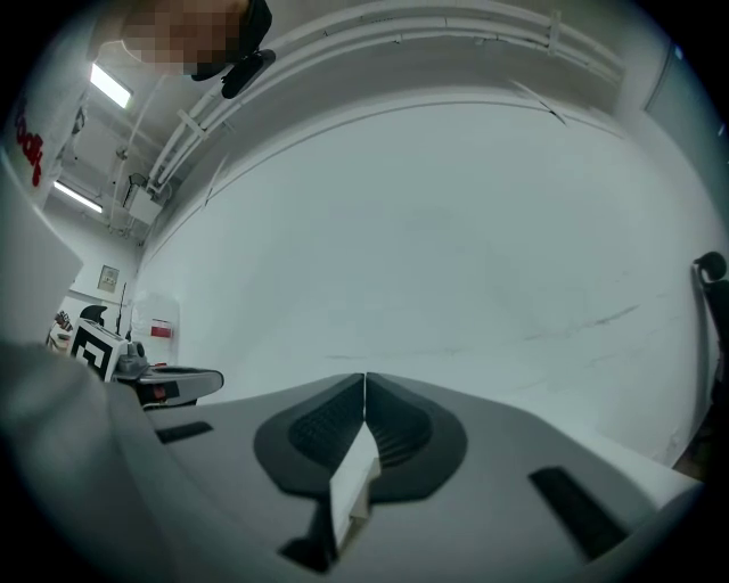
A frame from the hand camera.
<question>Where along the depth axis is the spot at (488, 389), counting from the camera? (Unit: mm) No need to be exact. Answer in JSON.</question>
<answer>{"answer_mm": 265}</answer>
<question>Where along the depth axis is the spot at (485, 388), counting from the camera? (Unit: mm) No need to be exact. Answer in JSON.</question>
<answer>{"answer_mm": 267}</answer>
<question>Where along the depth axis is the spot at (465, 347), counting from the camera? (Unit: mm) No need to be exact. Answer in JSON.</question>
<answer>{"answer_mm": 300}</answer>
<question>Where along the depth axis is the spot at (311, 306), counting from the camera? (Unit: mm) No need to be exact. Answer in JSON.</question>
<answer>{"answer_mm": 418}</answer>
